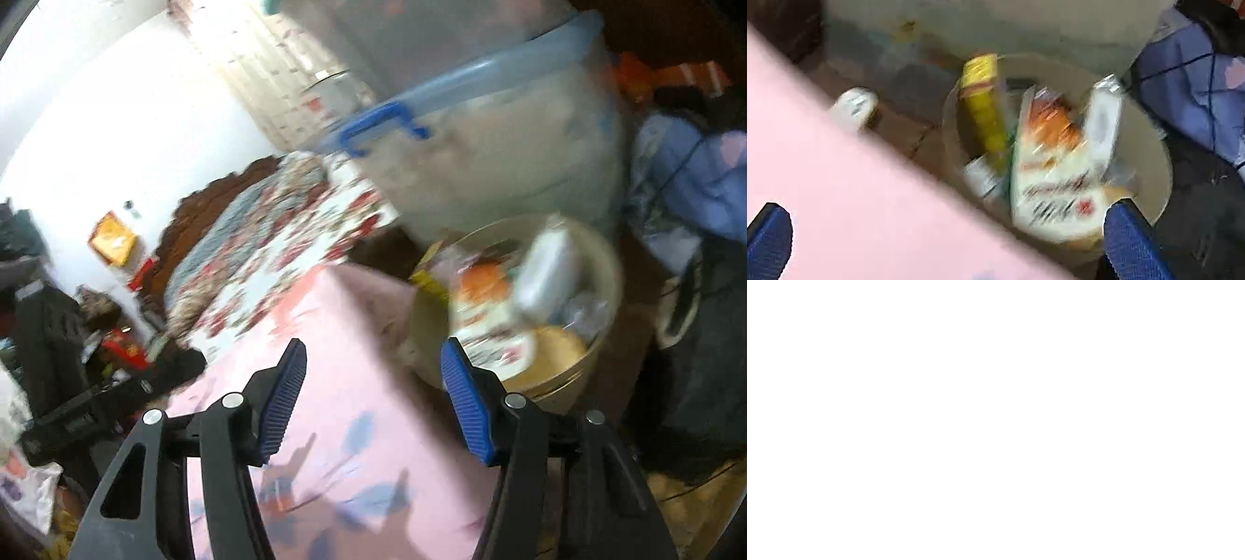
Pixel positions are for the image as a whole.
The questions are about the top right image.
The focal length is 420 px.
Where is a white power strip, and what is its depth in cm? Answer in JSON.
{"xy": [856, 106], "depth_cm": 57.4}
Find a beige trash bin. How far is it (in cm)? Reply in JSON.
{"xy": [1157, 165], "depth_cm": 37.1}
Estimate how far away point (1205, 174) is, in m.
0.641
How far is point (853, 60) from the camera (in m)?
0.602
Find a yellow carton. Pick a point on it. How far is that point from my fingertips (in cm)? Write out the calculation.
Where the fingertips would meet: pixel (950, 206), depth ≈ 13.1 cm
Yellow carton: pixel (986, 103), depth ≈ 33.7 cm
Forward = object depth - fingertip depth = 33.7 - 13.1 = 20.6 cm
Right of the fingertips ≈ 2.9 cm
Down from the fingertips ≈ -3.0 cm
Total distance = √(forward² + right² + down²) = √(20.6² + 2.9² + (-3.0)²) = 21.0 cm
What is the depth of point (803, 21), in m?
0.594
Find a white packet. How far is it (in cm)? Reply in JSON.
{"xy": [1106, 117], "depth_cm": 37.0}
